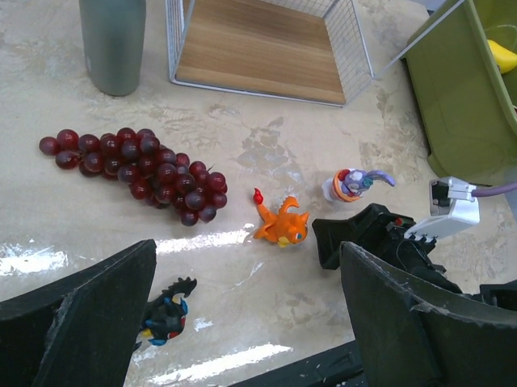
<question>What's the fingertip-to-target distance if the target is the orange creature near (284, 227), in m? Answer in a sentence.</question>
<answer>The distance from the fingertips to the orange creature near (284, 227) is 0.229m.</answer>
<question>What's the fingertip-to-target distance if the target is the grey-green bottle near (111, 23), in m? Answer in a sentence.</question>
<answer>The distance from the fingertips to the grey-green bottle near (111, 23) is 0.275m.</answer>
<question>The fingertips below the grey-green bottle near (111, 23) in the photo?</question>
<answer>Yes.</answer>
